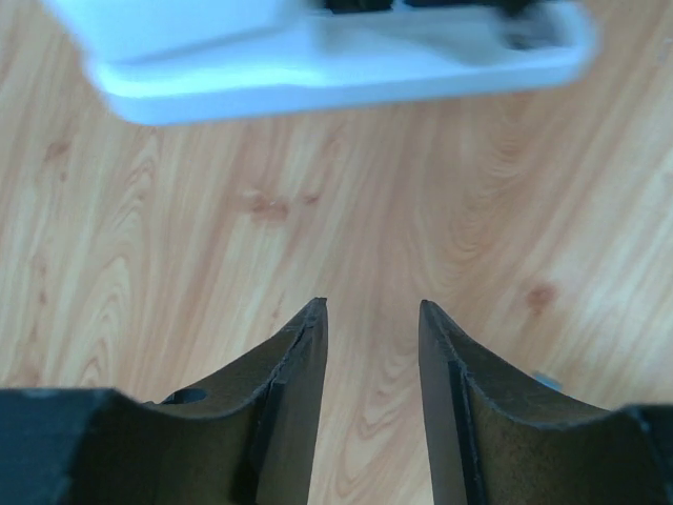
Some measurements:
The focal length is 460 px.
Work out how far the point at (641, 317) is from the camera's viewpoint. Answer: 21 cm
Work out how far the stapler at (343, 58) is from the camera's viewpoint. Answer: 9 cm
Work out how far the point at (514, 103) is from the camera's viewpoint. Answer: 23 cm
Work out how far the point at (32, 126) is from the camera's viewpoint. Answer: 36 cm
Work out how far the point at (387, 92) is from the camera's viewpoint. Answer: 9 cm
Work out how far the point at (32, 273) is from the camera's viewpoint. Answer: 37 cm
